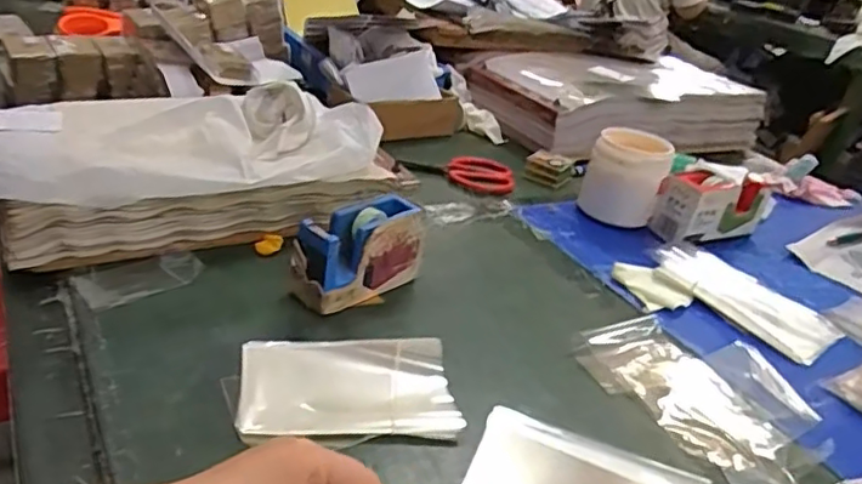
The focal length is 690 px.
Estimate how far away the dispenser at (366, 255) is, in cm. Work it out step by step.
Edges: (291, 256), (422, 256)
Real size ≈ 12.9 cm
Size in the image = 422 - 291 = 131 px
Distance = focal length * real size / size in the image = 690 * 12.9 / 131 = 67.9 cm
